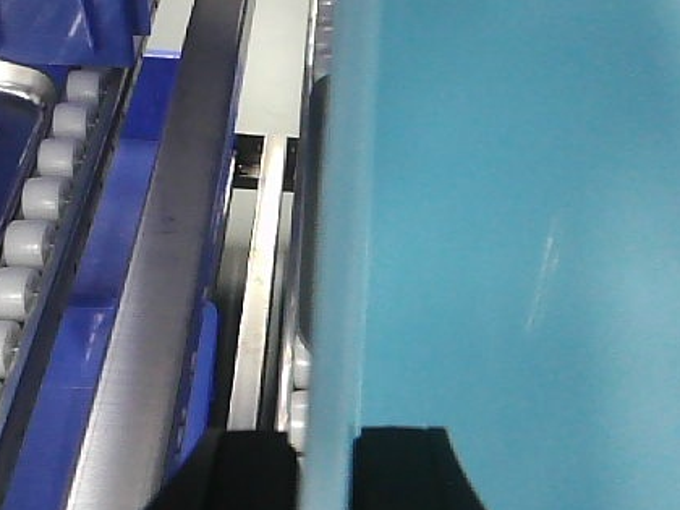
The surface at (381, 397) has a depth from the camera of 20.5 centimeters.
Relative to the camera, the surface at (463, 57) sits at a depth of 21.7 centimeters.
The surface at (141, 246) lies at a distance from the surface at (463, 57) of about 24.0 centimeters.
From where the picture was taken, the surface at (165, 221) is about 42.1 centimeters away.
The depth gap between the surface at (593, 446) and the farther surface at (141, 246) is 21.6 centimeters.
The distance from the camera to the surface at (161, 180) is 43.0 centimeters.
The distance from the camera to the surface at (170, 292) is 40.0 centimeters.
